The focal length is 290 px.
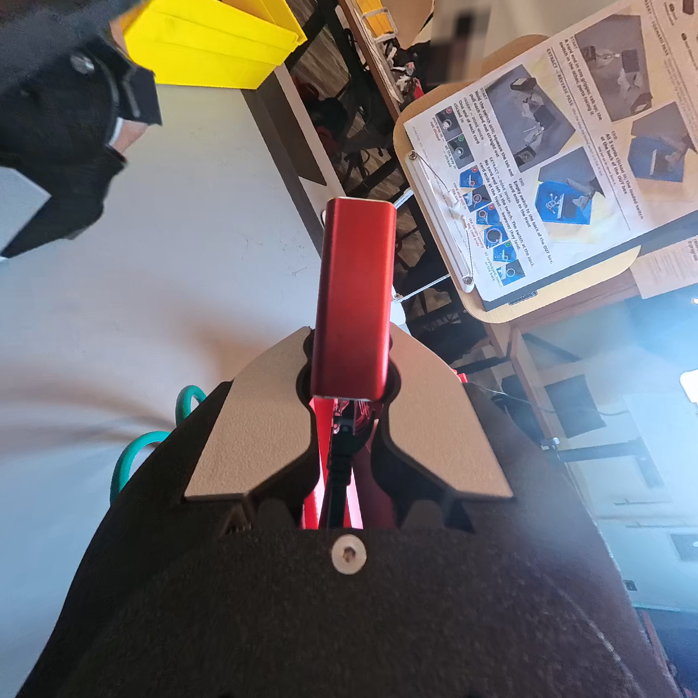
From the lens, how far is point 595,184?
1.270ft

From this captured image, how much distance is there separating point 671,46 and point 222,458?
66.6cm

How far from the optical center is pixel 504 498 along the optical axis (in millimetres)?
62

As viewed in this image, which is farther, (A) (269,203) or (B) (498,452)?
(A) (269,203)

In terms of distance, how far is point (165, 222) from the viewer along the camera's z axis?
25.8cm

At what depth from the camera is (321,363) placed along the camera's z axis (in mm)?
87

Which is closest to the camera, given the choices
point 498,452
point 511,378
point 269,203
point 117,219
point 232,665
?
point 232,665

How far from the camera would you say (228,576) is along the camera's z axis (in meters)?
0.047

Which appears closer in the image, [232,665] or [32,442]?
[232,665]

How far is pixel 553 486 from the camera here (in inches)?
2.51

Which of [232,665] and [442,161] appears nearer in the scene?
[232,665]

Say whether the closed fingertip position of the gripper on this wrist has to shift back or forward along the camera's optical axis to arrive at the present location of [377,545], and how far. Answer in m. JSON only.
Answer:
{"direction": "back", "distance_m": 0.093}

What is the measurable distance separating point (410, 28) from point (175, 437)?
7.477 feet

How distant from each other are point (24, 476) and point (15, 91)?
0.167 m

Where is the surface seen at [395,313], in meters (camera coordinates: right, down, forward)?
(0.092, -0.070, 0.574)

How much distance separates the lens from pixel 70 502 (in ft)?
0.512

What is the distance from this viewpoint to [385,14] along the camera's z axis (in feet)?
5.290

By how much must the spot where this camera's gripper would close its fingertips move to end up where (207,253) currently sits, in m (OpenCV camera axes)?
(-0.136, -0.084, 0.138)

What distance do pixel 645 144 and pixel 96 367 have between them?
63.7 cm

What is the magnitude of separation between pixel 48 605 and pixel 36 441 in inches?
3.07

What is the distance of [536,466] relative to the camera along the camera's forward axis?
2.68 inches

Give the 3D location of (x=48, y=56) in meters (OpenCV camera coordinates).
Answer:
(-0.074, -0.072, 0.072)

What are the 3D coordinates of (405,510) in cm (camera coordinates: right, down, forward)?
(1.4, 4.1, 7.4)

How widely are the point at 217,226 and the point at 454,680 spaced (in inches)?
13.74

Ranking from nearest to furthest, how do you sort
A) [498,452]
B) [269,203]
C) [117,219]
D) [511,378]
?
[498,452] < [117,219] < [269,203] < [511,378]

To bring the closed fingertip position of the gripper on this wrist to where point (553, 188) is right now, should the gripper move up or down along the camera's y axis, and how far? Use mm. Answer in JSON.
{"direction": "up", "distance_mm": 208}

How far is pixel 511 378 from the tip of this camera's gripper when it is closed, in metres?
1.828
